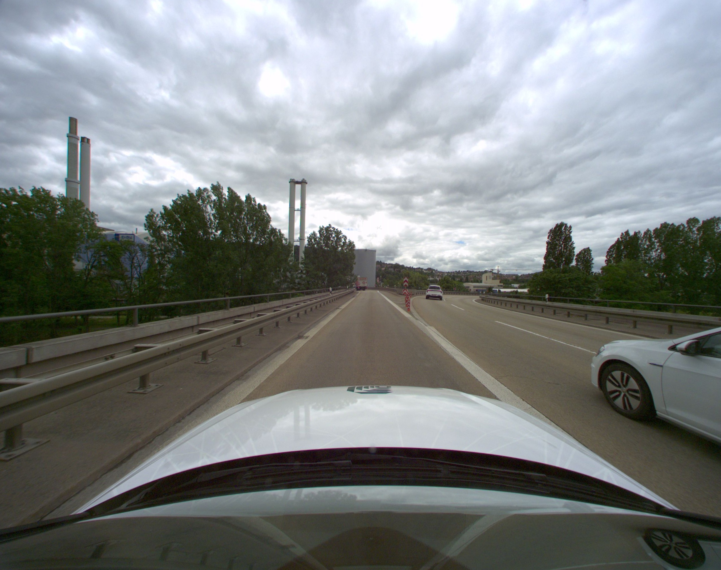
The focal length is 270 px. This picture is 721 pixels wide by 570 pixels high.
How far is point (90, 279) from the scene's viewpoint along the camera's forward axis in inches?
1667

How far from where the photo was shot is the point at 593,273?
203 ft

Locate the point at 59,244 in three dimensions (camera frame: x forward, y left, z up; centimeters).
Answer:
(4118, 4679, 580)

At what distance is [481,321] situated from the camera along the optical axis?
11.8 m

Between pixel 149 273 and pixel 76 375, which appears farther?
pixel 149 273

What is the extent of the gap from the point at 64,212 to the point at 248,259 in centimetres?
3070

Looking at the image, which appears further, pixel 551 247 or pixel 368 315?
pixel 551 247

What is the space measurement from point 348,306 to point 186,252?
115ft

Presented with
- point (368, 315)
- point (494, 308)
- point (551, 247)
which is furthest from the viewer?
point (551, 247)

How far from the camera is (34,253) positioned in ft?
126

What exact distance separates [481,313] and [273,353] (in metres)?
13.3

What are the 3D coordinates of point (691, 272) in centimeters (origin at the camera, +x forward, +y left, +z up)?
(5840, -7064, 235)

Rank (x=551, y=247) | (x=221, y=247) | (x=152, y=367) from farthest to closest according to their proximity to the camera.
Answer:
1. (x=551, y=247)
2. (x=221, y=247)
3. (x=152, y=367)

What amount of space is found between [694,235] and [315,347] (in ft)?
319

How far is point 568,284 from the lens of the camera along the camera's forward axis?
162 feet

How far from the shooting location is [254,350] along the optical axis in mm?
5936

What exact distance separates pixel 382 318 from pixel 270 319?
19.4 ft

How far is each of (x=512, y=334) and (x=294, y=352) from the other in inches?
267

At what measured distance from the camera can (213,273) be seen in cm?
3871

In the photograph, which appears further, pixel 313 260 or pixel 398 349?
pixel 313 260

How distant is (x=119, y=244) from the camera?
4063cm

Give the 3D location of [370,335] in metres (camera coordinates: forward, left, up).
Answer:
(8.13, -0.16, -1.54)

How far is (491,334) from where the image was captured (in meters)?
8.34
